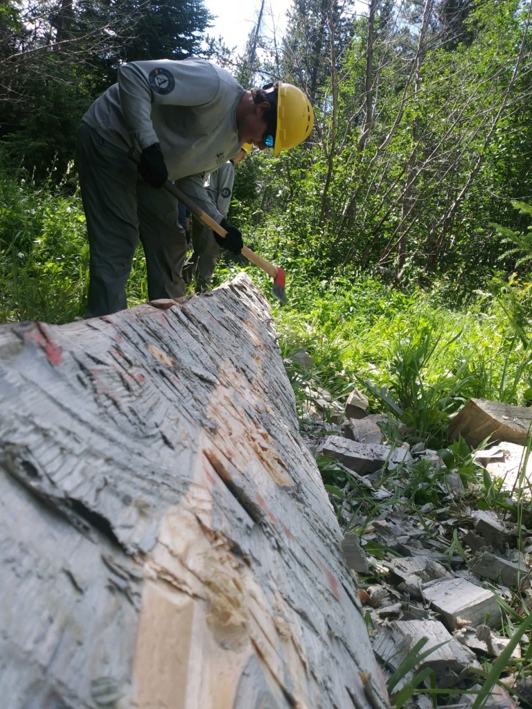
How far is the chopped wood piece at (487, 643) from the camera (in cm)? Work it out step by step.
Opposite edges: (453, 632), (521, 656)
Actual size ~ 21.0 cm
Size in pixels = sqrt((521 - 453)**2 + (656 - 632)**2) = 72 px
Focal length ~ 500 px
Depth = focal length * actual size / size in pixels = 500 * 21.0 / 72 = 145.8 cm
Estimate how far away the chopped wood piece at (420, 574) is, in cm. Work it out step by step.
Opposite edges: (392, 577), (453, 577)
Actual size ~ 22.0 cm
Size in pixels = 453 - 392 = 61 px
Depth = focal length * actual size / size in pixels = 500 * 22.0 / 61 = 180.3 cm
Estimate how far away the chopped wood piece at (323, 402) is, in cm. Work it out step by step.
Opposite edges: (302, 405), (343, 419)
Actual size ~ 29.1 cm
Size in pixels = sqrt((343 - 302)**2 + (419 - 405)**2) = 43 px
Depth = focal length * actual size / size in pixels = 500 * 29.1 / 43 = 338.4 cm
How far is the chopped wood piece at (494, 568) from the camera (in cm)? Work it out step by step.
Opposite edges: (470, 560), (522, 578)
Actual size ~ 20.0 cm
Size in pixels = sqrt((522 - 470)**2 + (578 - 560)**2) = 55 px
Depth = focal length * actual size / size in pixels = 500 * 20.0 / 55 = 181.8 cm
